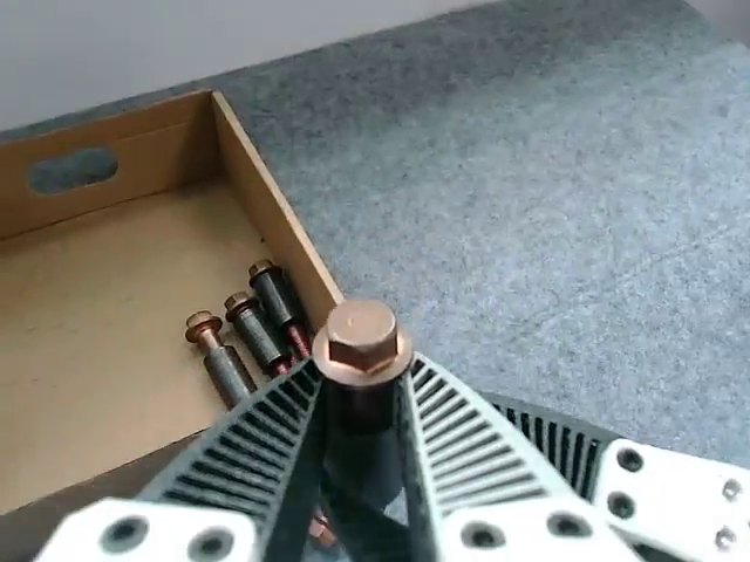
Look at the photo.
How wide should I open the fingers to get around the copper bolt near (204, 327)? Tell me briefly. The copper bolt near (204, 327) is approximately 0.6 in in width.
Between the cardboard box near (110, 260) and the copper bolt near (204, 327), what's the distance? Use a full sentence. The distance separating the cardboard box near (110, 260) and the copper bolt near (204, 327) is roughly 3.1 in.
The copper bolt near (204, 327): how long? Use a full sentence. The physical length of the copper bolt near (204, 327) comes to roughly 0.9 in.
